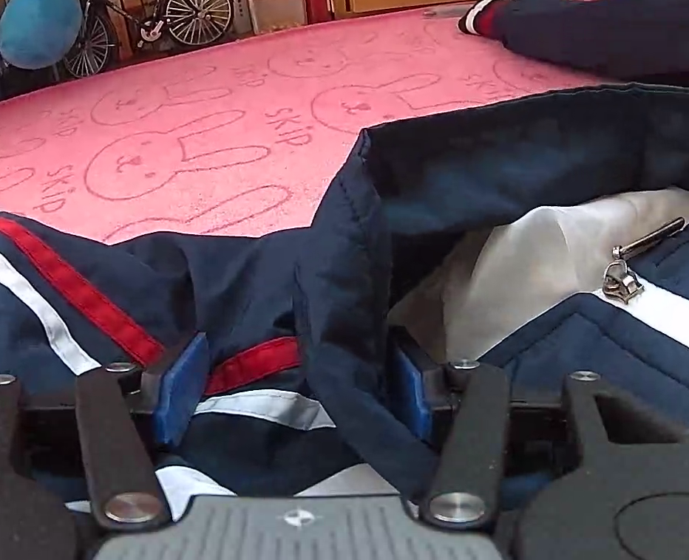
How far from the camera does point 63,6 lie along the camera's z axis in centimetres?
35.5

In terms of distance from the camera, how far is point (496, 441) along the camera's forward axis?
7.7 cm

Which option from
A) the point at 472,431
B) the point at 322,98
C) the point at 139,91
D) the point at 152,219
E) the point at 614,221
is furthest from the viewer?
the point at 139,91

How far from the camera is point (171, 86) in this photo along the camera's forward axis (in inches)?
14.64

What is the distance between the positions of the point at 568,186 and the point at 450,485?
4.16 inches

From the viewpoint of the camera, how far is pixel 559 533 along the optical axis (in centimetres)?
5.6

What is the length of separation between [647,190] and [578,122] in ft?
0.105

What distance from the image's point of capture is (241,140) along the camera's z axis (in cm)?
29.7

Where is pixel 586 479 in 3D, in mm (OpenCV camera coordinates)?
(32, 27, 64)

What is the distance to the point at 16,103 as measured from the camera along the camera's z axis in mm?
380

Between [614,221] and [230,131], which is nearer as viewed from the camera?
[614,221]

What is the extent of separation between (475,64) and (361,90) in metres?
0.093

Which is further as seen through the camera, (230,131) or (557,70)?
(557,70)

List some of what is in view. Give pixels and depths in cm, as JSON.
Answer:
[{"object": "pink bunny-print mat", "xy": [182, 126], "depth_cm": 31.9}, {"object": "jacket", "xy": [559, 193], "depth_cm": 14.5}]

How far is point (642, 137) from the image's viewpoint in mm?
144

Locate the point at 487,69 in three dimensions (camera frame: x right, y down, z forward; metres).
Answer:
(0.103, -0.145, 0.361)

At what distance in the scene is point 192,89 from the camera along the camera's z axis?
36.6 centimetres
